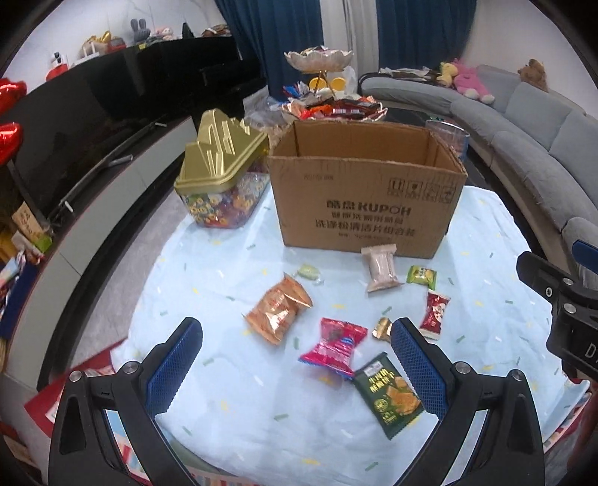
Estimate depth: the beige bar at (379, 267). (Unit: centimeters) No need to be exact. 28
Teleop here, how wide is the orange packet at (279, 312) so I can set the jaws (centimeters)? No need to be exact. 5
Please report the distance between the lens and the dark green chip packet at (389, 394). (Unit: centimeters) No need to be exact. 19
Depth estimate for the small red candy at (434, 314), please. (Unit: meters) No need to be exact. 0.23
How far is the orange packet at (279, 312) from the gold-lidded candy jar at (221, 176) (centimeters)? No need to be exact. 22
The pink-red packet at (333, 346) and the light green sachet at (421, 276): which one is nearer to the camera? pink-red packet
